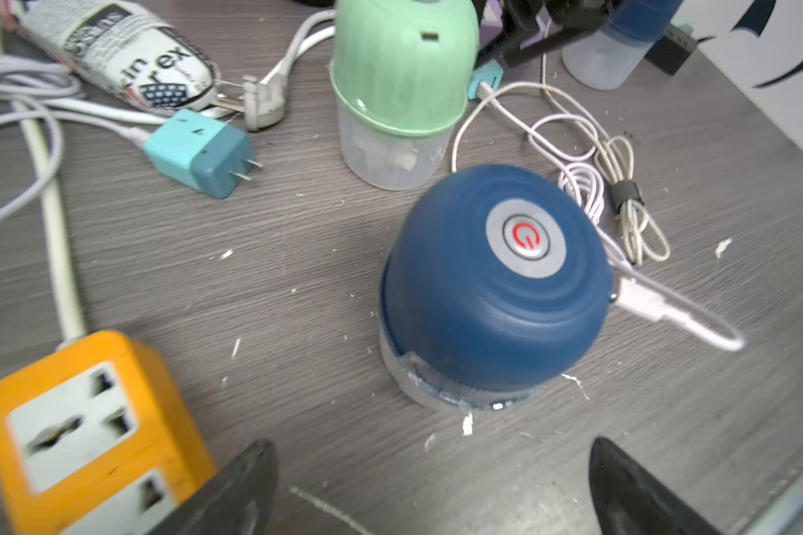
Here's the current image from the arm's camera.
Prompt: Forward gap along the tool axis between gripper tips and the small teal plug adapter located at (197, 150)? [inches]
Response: ~5.7 inches.

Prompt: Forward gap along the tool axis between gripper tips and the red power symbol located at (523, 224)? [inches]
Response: ~1.7 inches.

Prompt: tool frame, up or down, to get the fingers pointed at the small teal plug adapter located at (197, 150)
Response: Up.

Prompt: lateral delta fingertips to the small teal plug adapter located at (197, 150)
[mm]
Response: Left 139 millimetres.

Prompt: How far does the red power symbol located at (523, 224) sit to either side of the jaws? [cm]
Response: Right 3.4 centimetres.

